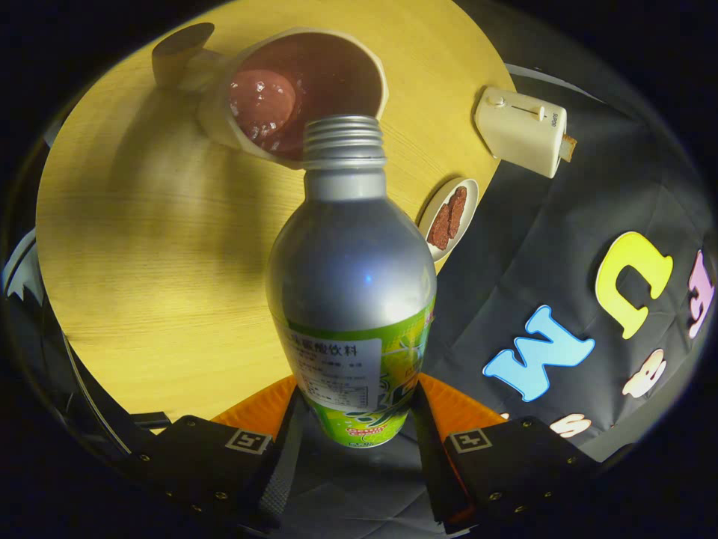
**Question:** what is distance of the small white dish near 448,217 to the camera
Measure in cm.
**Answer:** I'd estimate 45.7cm.

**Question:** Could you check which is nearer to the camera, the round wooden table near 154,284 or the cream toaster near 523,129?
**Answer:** I'd say the round wooden table.

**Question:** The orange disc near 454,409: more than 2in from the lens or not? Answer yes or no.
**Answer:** Yes.

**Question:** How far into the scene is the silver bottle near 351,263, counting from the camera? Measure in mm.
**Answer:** Somewhere near 68mm.

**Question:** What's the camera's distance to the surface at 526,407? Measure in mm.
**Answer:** Close to 556mm.

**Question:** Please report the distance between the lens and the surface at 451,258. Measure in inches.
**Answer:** Somewhere near 28.0in.

